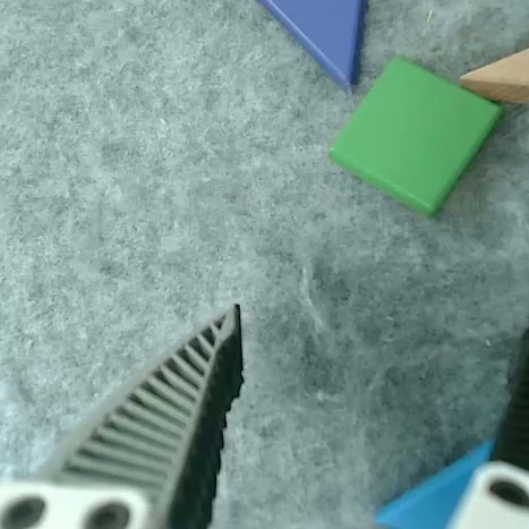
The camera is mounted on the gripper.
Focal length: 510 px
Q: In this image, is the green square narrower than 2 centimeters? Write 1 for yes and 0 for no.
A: 0
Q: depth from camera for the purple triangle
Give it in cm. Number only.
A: 15.7
